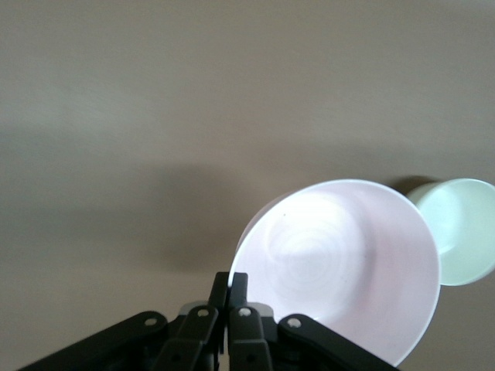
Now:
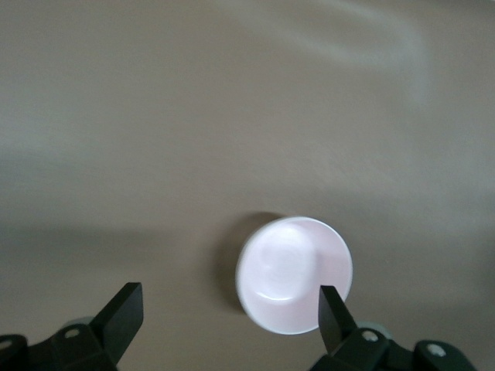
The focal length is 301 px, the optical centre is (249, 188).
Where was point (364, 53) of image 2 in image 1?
out of view
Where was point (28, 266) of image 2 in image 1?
[222, 232]
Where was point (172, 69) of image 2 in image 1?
[336, 44]
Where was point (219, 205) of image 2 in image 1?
[379, 172]
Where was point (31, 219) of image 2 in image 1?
[223, 192]
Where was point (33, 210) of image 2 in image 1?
[224, 185]
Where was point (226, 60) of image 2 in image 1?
[386, 29]
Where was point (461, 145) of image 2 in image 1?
out of view
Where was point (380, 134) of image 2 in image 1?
out of view
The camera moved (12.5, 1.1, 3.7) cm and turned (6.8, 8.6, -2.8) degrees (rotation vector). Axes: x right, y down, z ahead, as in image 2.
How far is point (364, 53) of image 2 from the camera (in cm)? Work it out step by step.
Match in image 1: out of view, so can't triangulate
Depth by eye: about 34.5 cm
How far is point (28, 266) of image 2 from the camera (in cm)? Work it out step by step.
Match in image 1: (222, 232)
Lens distortion: small
Corrected for the turn = (222, 232) rotated by (-6.8, -8.6, 2.8) degrees = (171, 268)
Shift in x = 171 - 28 = 143 px
Pixels from centre = 171 - 249 = -78 px
Depth = (focal length * move right - pixels from centre * move ahead) / shift = (301 * 12.5 - (-78) * 3.7) / 143 = (3762.5 - (-288.6)) / 143 = 4051.1 / 143 = 28.3 cm
